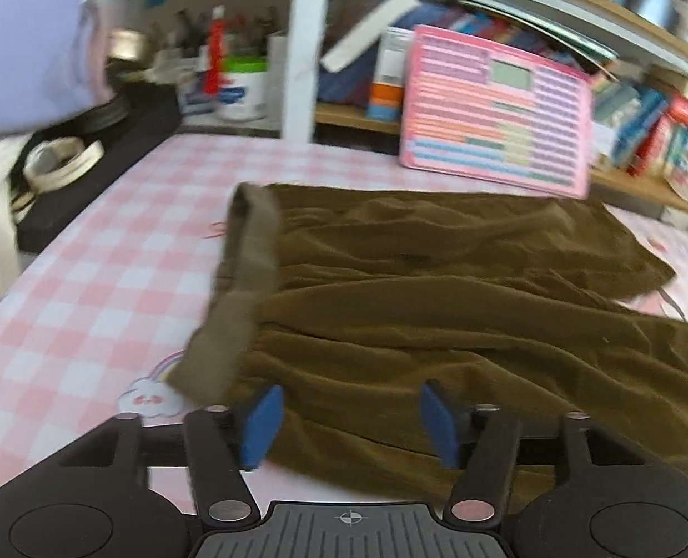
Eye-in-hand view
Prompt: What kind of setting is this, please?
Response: It looks like an indoor desk or table with shelves of books and supplies behind it.

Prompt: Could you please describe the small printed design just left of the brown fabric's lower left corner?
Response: It is a smiling white cloud with a rainbow.

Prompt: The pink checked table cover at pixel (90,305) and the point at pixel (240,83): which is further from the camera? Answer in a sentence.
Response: The farther one is the point at pixel (240,83).

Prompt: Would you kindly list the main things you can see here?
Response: Brown cloth, pink-framed chart, books, shelves, rolls of tape, containers, gripper

